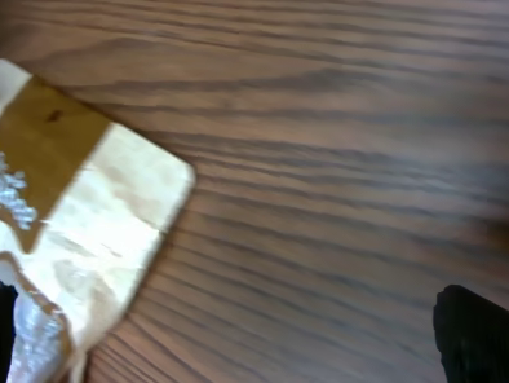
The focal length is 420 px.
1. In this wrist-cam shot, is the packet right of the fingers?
No
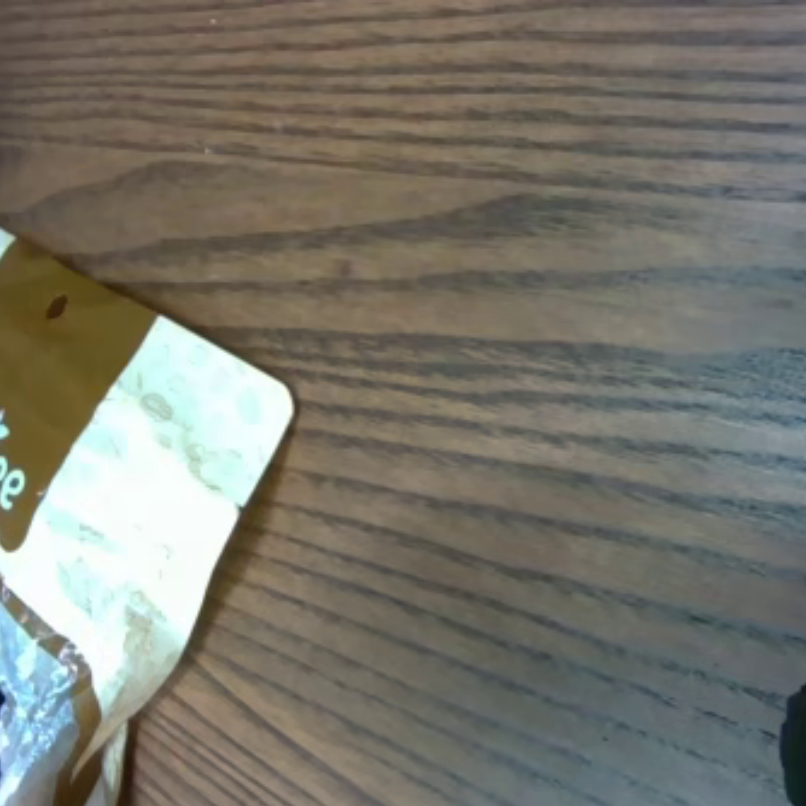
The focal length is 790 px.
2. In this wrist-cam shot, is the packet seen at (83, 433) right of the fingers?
No
